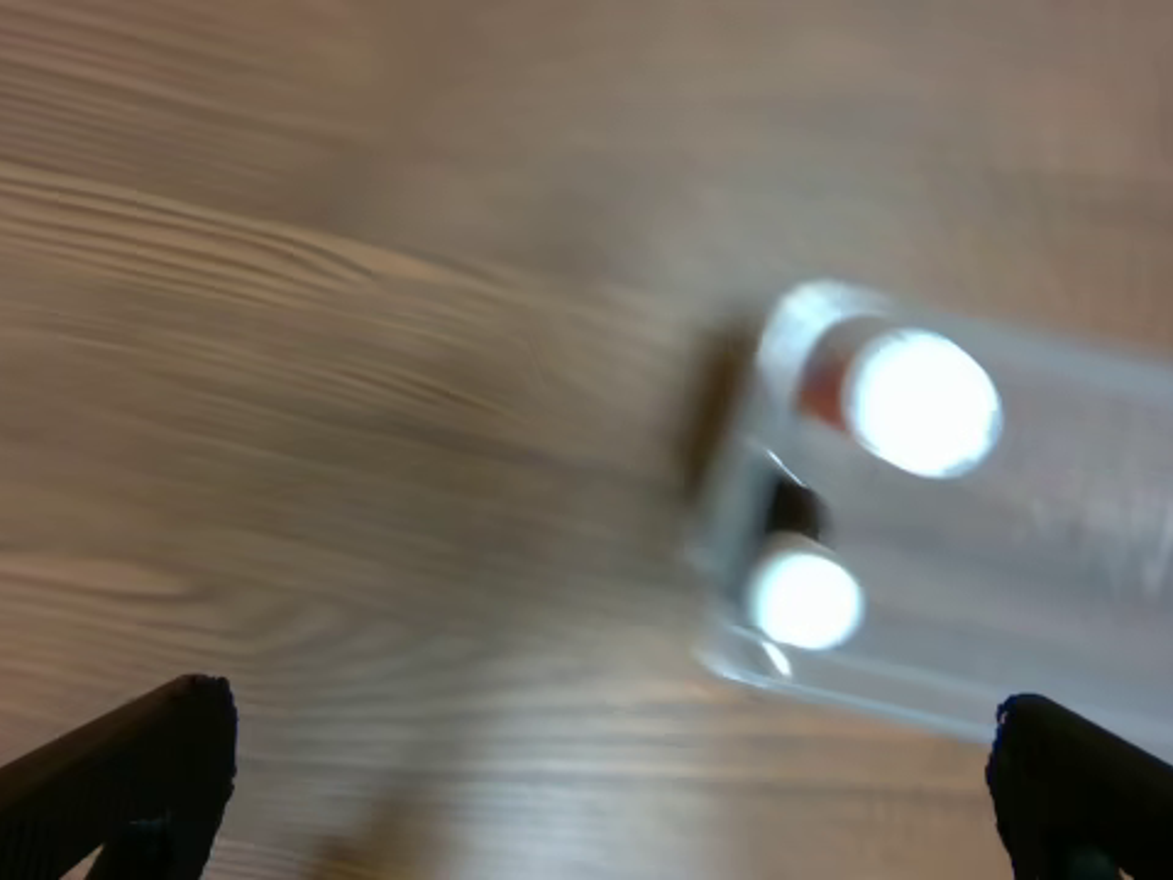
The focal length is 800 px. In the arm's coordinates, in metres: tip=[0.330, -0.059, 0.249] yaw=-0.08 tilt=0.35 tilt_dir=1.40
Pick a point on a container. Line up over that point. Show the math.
Container: pixel (1091, 512)
Going straight down, the gripper lands at: (588, 457)
Gap right in the image ≈ 0.226 m
Gap up in the image ≈ -0.023 m
Image right, in the arm's axes = (cos(yaw), sin(yaw)) = (cos(-0.08), sin(-0.08)) = (0.997, -0.080)
Image up, in the arm's axes = (-sin(yaw), cos(yaw)) = (0.080, 0.997)
Move = gap right × image right + gap up × image up = 0.226 × (0.997, -0.080) + (-0.023) × (0.080, 0.997) = (0.223, -0.041) m
Target = tip + move = (0.330, -0.059) + (0.223, -0.041) = (0.553, -0.100) m
Distance to move = √(0.223² + (-0.041)²) = 0.227 m
Lined up before moving (within 0.02 m)? 0.227 ≥ 0.02, so no
